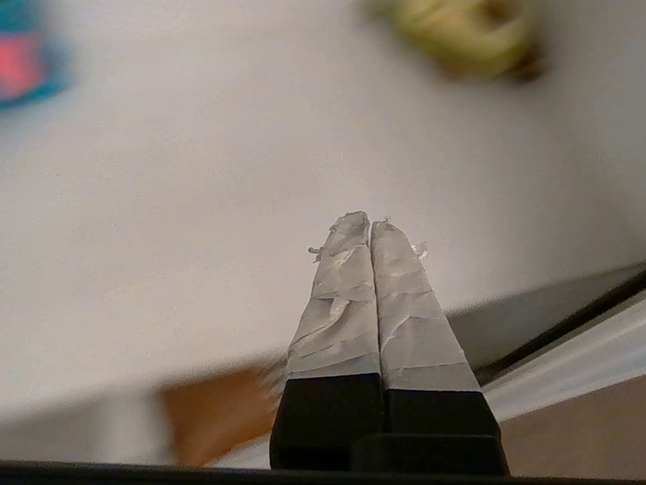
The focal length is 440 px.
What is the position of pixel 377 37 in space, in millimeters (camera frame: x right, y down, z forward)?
(93, -348, 741)

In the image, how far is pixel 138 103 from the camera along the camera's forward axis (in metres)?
0.598

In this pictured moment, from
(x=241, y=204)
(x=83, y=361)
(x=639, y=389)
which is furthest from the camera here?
(x=639, y=389)

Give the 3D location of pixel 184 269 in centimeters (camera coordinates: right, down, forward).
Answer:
(-14.8, 2.9, 46.4)

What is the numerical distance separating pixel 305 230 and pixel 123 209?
8.26 inches

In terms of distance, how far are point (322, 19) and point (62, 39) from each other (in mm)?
399

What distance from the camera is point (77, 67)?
62.7 cm

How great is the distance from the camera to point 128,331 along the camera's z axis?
0.420 m

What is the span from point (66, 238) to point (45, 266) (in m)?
0.038

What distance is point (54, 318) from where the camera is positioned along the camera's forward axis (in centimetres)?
41.9

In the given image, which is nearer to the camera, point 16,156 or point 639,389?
point 16,156

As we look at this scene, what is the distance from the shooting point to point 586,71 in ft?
2.032

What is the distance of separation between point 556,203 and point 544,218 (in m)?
0.036

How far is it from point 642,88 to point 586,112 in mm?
91

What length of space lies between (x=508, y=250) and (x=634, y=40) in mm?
312

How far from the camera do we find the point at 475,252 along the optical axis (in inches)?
20.22

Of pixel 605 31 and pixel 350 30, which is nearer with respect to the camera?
pixel 605 31

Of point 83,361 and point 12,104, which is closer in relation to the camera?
point 83,361

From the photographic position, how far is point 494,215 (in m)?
0.548

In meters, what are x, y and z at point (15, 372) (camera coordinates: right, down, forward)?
(-0.279, 0.118, 0.389)

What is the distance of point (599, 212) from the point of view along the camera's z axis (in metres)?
0.566

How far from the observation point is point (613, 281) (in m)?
0.540

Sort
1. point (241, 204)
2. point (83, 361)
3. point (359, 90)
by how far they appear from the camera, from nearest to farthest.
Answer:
point (83, 361) < point (241, 204) < point (359, 90)
